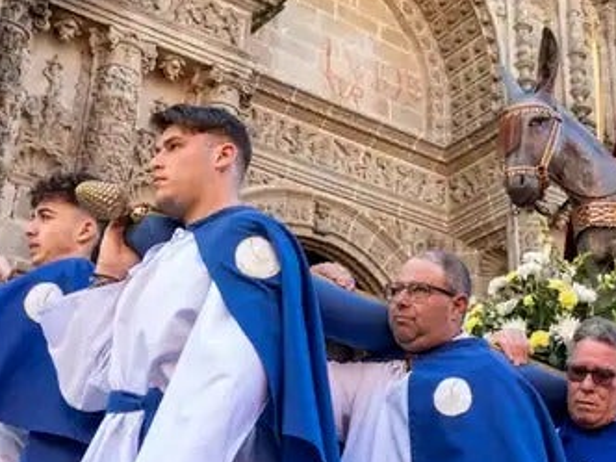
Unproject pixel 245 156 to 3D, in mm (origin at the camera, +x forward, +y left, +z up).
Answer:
(2916, 179, 221)

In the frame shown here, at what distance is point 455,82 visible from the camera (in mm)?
13954

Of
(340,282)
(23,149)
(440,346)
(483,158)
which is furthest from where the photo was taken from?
(483,158)

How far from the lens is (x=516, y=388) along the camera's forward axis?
289 centimetres

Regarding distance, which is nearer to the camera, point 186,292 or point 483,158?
point 186,292

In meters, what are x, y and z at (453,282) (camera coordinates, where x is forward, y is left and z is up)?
(2.97, -0.45, -0.16)

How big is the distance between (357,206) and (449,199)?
169 centimetres

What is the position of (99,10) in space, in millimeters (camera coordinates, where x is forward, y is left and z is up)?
(9827, 2034, 2184)

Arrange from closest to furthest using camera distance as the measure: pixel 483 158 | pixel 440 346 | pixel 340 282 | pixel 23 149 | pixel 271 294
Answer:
pixel 271 294 < pixel 440 346 < pixel 340 282 < pixel 23 149 < pixel 483 158

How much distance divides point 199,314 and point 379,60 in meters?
11.7

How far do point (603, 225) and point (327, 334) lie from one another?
3.06 metres

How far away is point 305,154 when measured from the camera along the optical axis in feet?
40.0

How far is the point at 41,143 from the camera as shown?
9371mm

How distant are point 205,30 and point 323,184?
276 cm

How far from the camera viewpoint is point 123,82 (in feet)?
31.5

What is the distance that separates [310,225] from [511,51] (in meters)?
4.11

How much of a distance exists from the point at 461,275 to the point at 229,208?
2.56 ft

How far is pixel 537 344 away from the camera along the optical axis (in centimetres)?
462

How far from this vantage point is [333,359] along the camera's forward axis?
3.43m

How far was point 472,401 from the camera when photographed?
2815 mm

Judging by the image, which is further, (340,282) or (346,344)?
(340,282)

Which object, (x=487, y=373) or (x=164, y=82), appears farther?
(x=164, y=82)

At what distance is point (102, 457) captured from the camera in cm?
260
